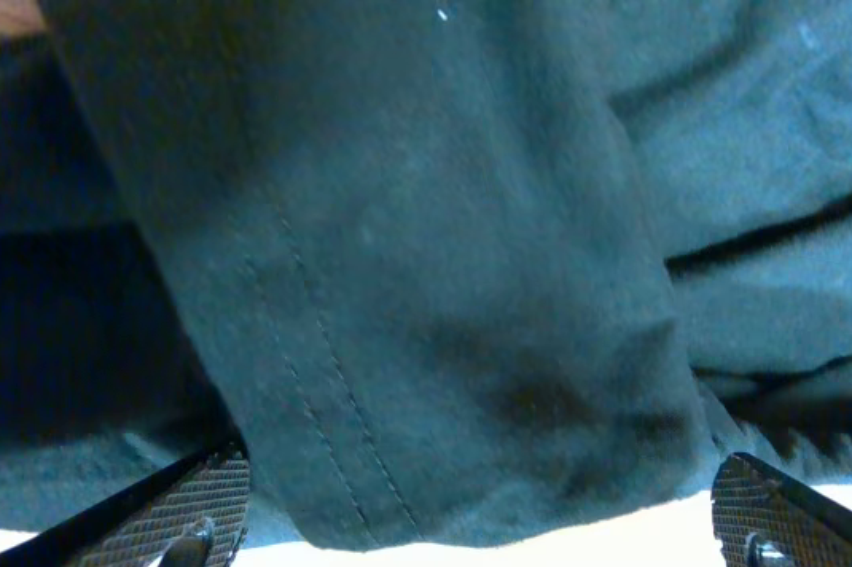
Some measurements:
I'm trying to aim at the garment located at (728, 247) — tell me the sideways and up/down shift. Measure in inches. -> 3.1 inches right, 0.5 inches up
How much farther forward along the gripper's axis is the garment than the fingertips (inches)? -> 3.2 inches
